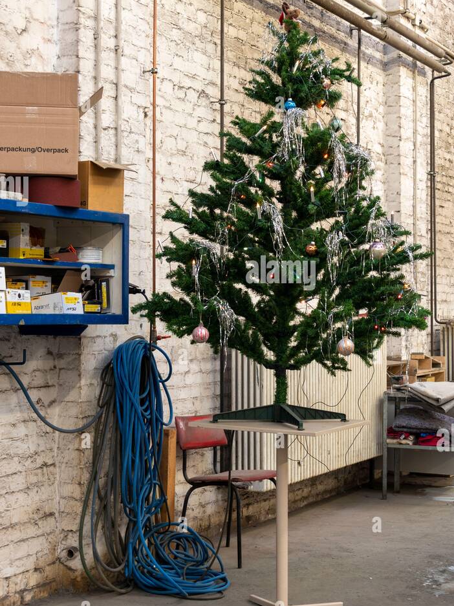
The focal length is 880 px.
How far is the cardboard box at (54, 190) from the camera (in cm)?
379.5
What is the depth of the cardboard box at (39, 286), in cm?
386.7
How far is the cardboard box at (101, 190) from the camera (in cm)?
413.7
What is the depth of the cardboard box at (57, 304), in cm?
386.1
